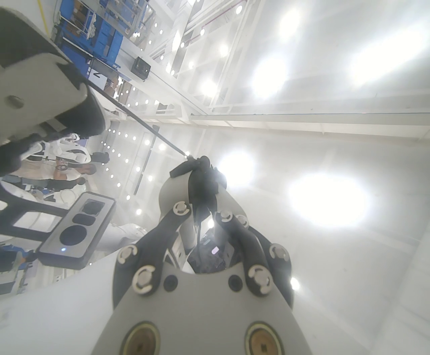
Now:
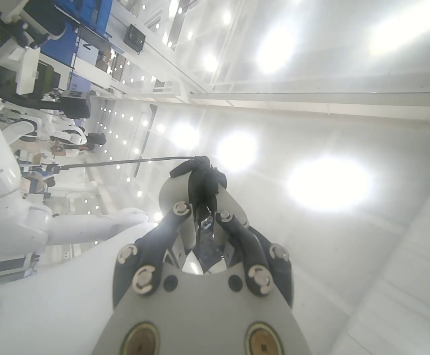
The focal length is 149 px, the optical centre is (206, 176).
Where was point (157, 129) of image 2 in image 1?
[159, 148]
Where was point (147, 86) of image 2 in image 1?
[151, 108]
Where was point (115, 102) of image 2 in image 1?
[120, 123]
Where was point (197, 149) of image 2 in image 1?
hidden
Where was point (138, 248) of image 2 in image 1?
on the gripper
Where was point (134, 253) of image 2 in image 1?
on the gripper
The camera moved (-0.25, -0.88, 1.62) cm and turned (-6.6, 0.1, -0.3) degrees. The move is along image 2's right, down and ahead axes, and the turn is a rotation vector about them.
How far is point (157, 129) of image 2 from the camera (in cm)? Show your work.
In image 1: (159, 148)
Lens distortion: small
With the camera's turn undone = (159, 148) rotated by (6.6, -0.1, 0.3) degrees = (158, 129)
Parallax in x = 158 − 157 = 1 px, too small to triangulate
Depth by eye ≈ 485.6 cm
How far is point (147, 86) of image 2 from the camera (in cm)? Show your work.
In image 1: (151, 108)
Lens distortion: small
With the camera's turn undone = (151, 108) rotated by (6.6, -0.1, 0.3) degrees = (148, 86)
Parallax in x = 148 − 147 = 1 px, too small to triangulate
Depth by eye ≈ 525.8 cm
